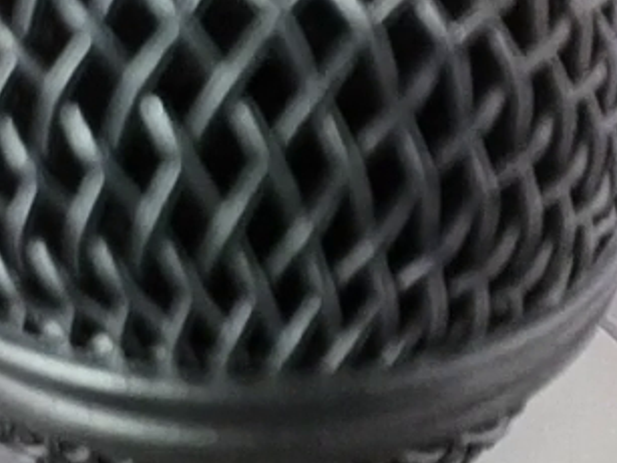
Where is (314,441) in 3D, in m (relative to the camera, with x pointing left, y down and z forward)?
(-0.001, 0.014, 0.045)

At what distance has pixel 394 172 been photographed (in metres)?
0.041

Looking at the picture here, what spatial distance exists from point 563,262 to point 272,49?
28 mm

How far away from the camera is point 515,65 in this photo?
42 millimetres

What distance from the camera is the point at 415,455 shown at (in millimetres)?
50

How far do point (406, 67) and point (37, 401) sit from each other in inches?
1.29

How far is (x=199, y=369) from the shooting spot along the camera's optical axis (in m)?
0.043

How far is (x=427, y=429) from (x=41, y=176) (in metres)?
0.032

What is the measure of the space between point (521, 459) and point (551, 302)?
0.591 meters

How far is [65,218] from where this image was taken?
0.040m

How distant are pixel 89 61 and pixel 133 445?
25 mm

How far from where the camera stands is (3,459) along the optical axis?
58.8 centimetres

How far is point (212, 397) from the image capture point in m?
0.043

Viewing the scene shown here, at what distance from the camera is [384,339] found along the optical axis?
0.146 feet

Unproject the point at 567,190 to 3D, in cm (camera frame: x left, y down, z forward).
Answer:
(-1.9, -0.3, 4.8)

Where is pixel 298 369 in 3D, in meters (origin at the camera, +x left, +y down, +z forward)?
(0.001, 0.009, 0.044)

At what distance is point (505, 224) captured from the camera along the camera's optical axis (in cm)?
4.6
